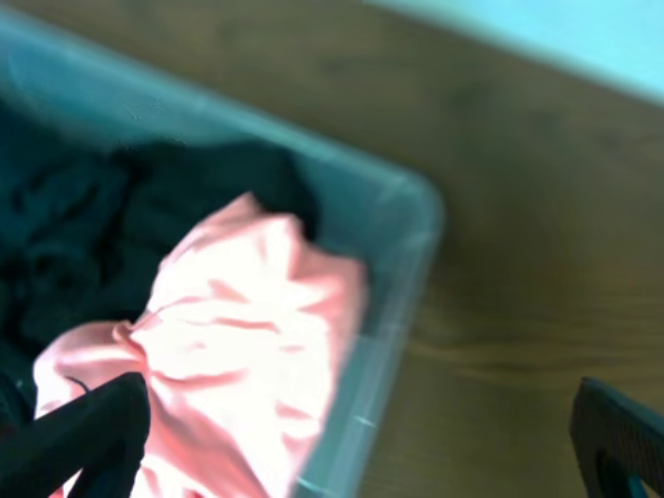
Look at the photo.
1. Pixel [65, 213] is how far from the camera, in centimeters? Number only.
27.5
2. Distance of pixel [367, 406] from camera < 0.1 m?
No.
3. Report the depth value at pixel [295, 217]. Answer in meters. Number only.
0.271
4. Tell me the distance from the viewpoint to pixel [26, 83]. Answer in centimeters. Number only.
31.0
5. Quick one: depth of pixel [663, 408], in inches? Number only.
15.1
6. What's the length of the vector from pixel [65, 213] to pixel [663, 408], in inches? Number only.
19.5
